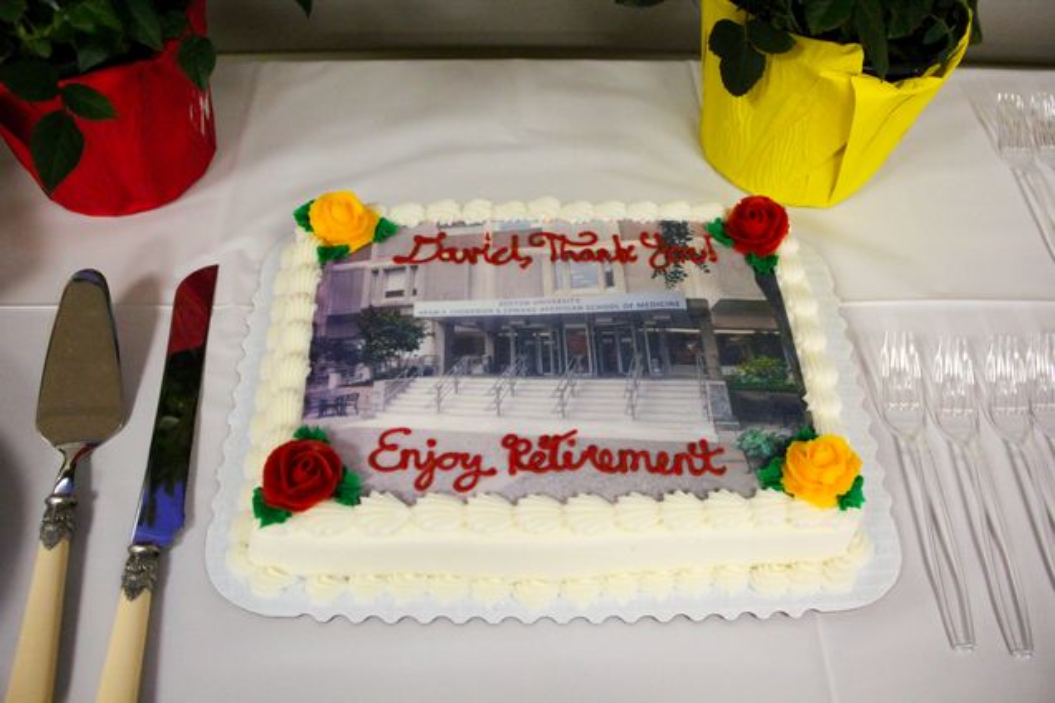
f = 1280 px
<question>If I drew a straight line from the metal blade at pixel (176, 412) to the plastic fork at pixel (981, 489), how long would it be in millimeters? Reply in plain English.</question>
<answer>Straight line: 396mm.</answer>
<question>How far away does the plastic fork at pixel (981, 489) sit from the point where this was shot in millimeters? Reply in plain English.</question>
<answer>Its depth is about 621mm.</answer>
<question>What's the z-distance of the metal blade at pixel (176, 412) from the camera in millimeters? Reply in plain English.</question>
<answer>631mm, roughly.</answer>
